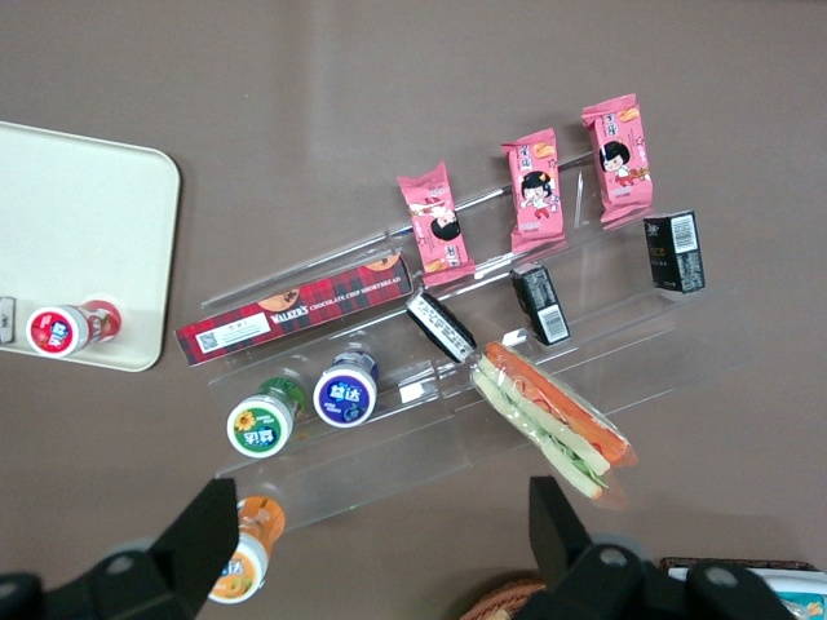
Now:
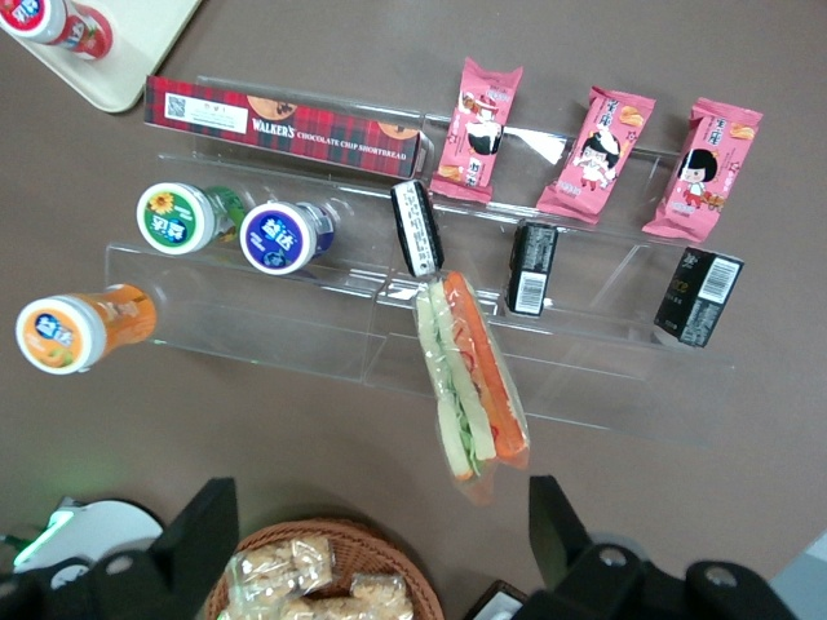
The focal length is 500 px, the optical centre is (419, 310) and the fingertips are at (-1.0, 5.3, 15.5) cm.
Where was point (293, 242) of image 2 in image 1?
[359, 392]
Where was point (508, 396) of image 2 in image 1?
[589, 413]
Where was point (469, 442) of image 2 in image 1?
[584, 466]
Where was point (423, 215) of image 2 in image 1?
[440, 314]
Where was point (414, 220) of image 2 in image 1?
[436, 322]
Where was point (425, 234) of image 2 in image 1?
[450, 327]
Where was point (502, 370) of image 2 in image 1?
[571, 396]
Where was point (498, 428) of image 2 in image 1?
[598, 443]
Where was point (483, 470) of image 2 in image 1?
[608, 481]
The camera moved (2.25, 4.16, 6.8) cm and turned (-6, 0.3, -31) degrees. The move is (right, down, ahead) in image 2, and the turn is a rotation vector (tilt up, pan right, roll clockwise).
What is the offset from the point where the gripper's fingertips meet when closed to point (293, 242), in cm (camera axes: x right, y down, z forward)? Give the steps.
In image 1: (359, 392)
Lens distortion: small
Corrected for the turn = (359, 392) rotated by (6, -0.3, 31) degrees = (337, 299)
Shift in y = 299 − 242 = 57 px
Pixels from centre = 299 − 310 = -11 px
Depth = (focal length × move down − pixels from centre × move ahead) ÷ shift = (500 × 4.16 − (-11) × 6.8) ÷ 57 = (2080 − (-74.8)) ÷ 57 = 2154.8 ÷ 57 = 37.8 cm
Right of the camera = (x − centre x) × depth ÷ focal length = (293 − 419) × 37.8 ÷ 500 = -9.5 cm
Down from the camera = (y − centre y) × depth ÷ focal length = (242 − 310) × 37.8 ÷ 500 = -5.1 cm
From the fingertips = (right, down, depth) − fingertips = (-9.5, -5.1, 37.8) − (-1.0, 5.3, 15.5) = (-8.5, -10.4, 22.3) cm
Between the fingers? no
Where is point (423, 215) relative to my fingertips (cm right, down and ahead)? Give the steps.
In image 1: (440, 314)
Lens distortion: small
Corrected for the turn = (440, 314) rotated by (6, -0.3, 31) degrees = (446, 274)
Shift in y = 274 − 215 = 59 px
Pixels from centre = 274 − 310 = -36 px
Depth = (focal length × move down − pixels from centre × move ahead) ÷ shift = (500 × 4.16 − (-36) × 6.8) ÷ 59 = (2080 − (-244.8)) ÷ 59 = 2324.8 ÷ 59 = 39.4 cm
Right of the camera = (x − centre x) × depth ÷ focal length = (423 − 419) × 39.4 ÷ 500 = 0.3 cm
Down from the camera = (y − centre y) × depth ÷ focal length = (215 − 310) × 39.4 ÷ 500 = -7.5 cm
From the fingertips = (right, down, depth) − fingertips = (0.3, -7.5, 39.4) − (-1.0, 5.3, 15.5) = (1.3, -12.8, 23.9) cm
Between the fingers? no
